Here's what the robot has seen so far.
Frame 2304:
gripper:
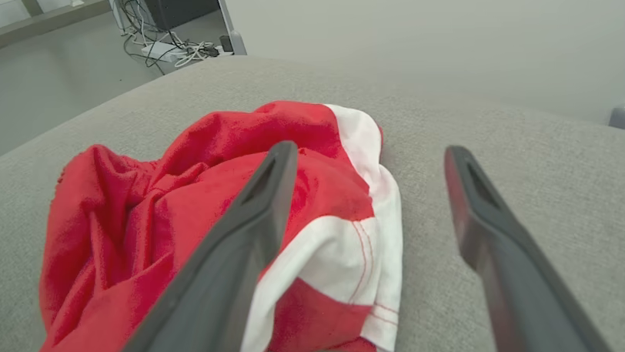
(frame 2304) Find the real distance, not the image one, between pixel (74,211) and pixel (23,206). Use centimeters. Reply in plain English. 20.2 cm
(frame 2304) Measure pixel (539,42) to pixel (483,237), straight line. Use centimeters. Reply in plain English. Looks like 59.3 cm.
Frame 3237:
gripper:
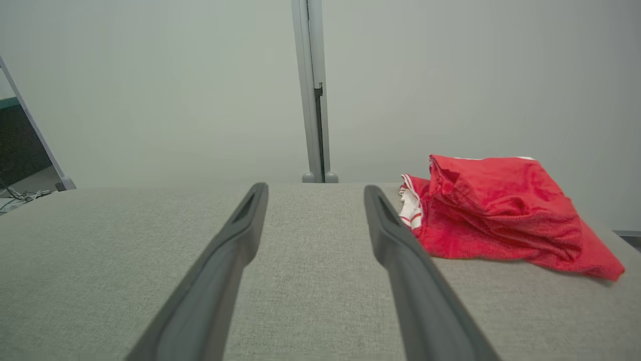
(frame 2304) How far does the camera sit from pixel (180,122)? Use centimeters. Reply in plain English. The camera is 42.6 cm from pixel (180,122).
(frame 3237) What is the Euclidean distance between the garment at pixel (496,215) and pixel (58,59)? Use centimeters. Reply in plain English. roughly 114.8 cm
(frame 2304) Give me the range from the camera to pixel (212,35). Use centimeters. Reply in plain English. The camera is 192.4 cm from pixel (212,35).
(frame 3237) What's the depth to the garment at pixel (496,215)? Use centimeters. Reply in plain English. 24.5 cm, roughly.
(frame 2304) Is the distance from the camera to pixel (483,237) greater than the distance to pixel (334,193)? No.
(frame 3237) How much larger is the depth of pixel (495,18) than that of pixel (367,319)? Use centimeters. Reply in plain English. It's 30.5 cm farther away.
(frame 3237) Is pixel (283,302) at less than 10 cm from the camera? No.
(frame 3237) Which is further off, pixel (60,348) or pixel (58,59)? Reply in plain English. It would be pixel (58,59).
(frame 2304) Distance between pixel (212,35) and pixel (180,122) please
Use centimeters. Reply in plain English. I get 167.0 cm.
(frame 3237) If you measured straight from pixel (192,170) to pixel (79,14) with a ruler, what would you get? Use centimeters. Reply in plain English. That's roughly 51.7 cm.
